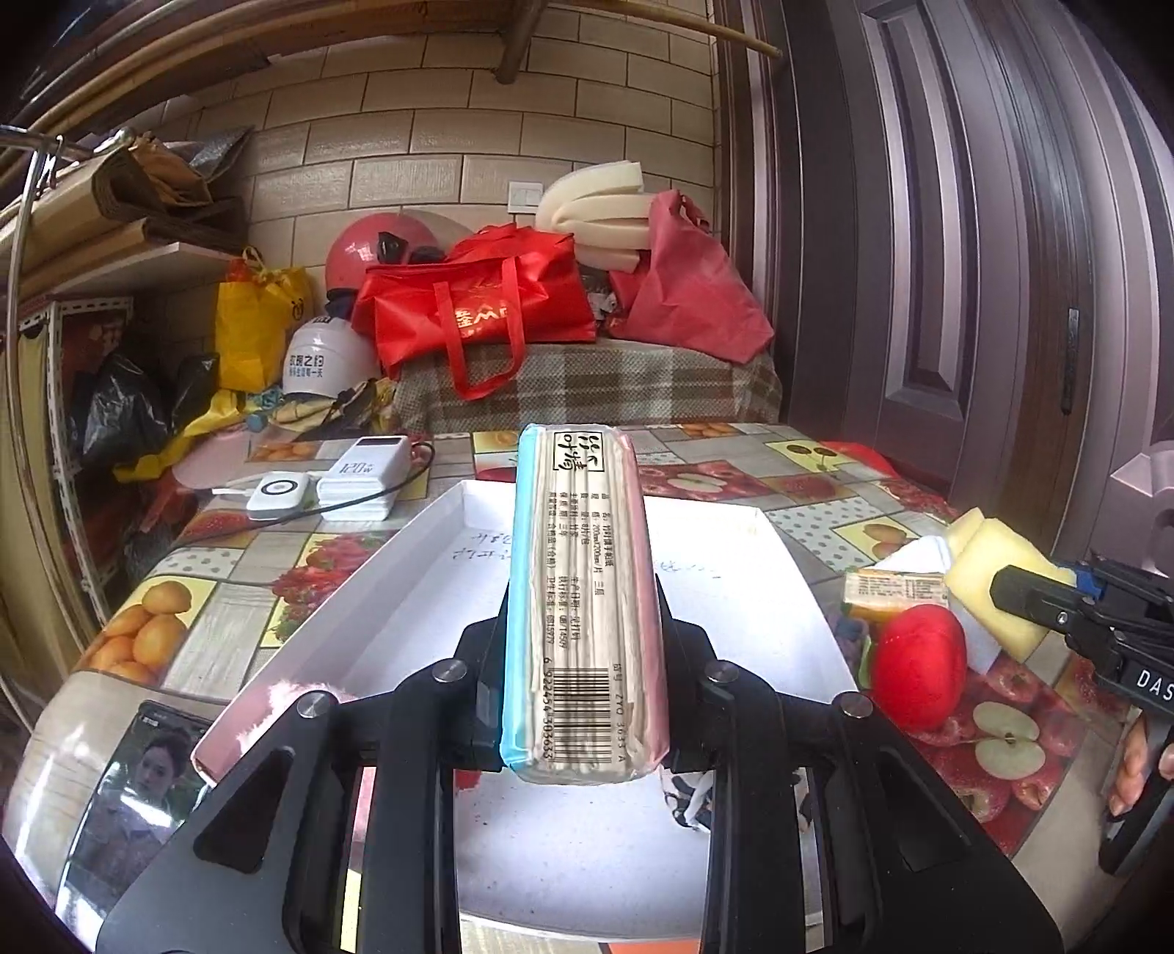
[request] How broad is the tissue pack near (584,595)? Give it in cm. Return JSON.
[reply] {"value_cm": 2.7}
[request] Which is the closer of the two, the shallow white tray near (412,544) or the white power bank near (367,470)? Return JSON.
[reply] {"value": "shallow white tray"}
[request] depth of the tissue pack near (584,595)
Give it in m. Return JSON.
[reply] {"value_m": 0.078}
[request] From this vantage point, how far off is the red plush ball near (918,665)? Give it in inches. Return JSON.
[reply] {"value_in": 6.1}
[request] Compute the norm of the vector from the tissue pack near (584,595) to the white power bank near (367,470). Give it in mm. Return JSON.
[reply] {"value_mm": 372}
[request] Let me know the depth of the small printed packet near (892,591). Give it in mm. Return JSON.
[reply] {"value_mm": 207}
